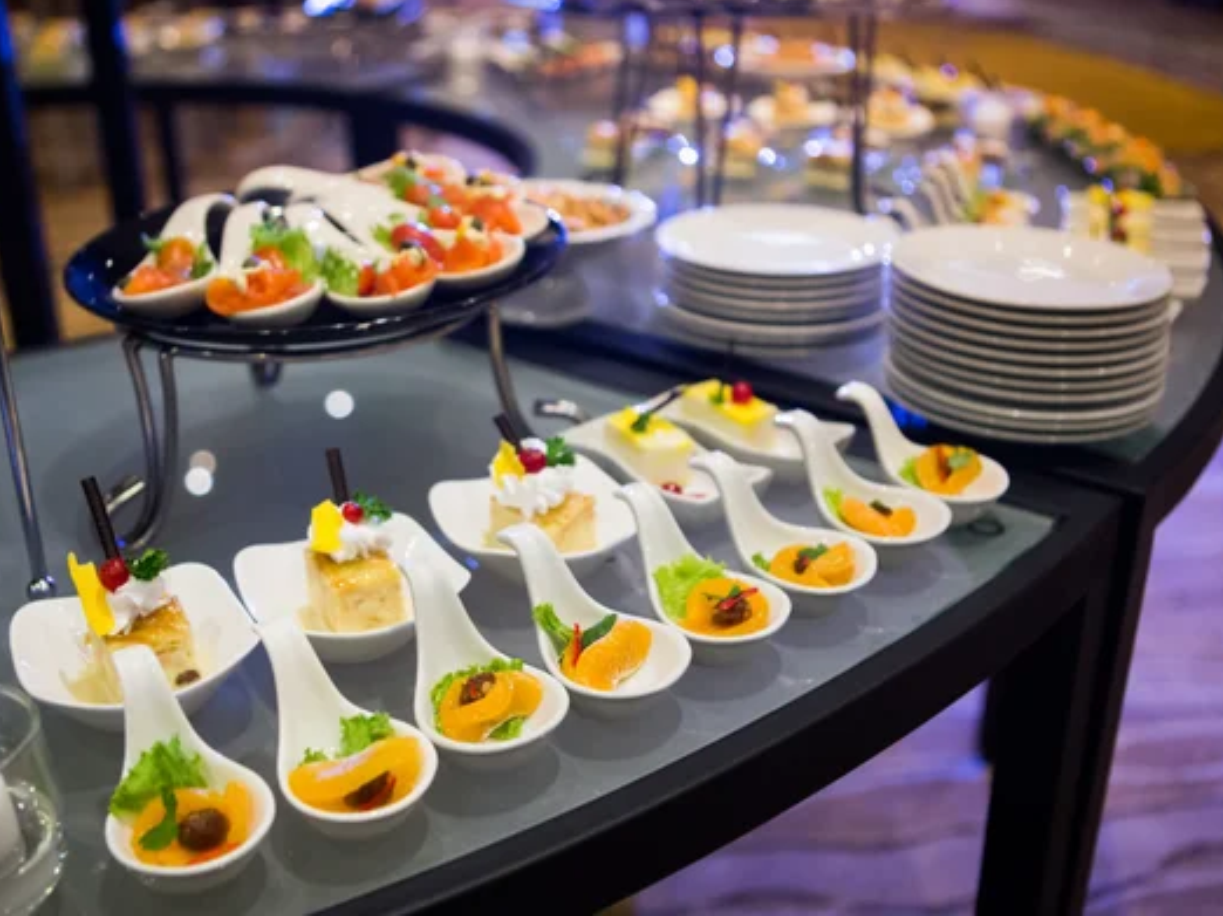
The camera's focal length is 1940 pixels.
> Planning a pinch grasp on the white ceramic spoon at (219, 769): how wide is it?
The white ceramic spoon at (219, 769): about 62 mm.
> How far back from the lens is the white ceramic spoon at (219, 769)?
Close to 873 mm.
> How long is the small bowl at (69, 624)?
Somewhere around 121 mm.
